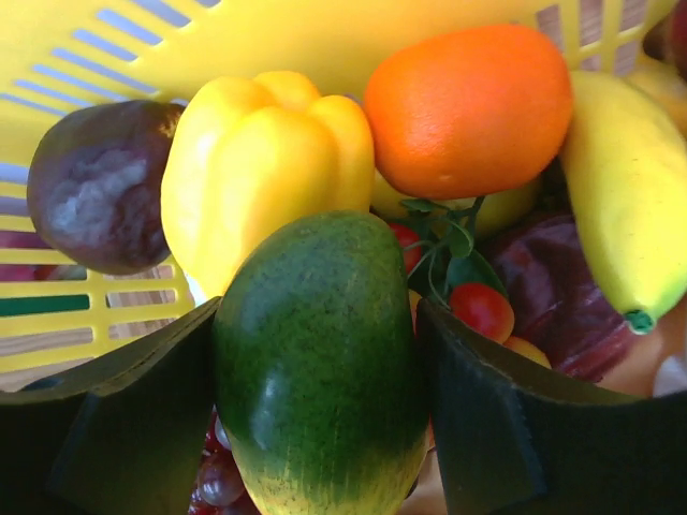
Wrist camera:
Range to the surface at (72,458)?
Options: 3.4cm | 6.3cm
6.3cm

The surface at (274,53) further away than the surface at (384,264)?
Options: Yes | No
Yes

Checking: how far is the surface at (114,70) from my camera right now?
Options: 16.6cm | 24.0cm | 11.5cm | 34.8cm
16.6cm

So which is further, the surface at (509,258) or the surface at (420,128)?
Options: the surface at (420,128) | the surface at (509,258)
the surface at (509,258)

Does the surface at (373,106) fall at a range of less than 30cm from the camera?
Options: Yes | No
Yes

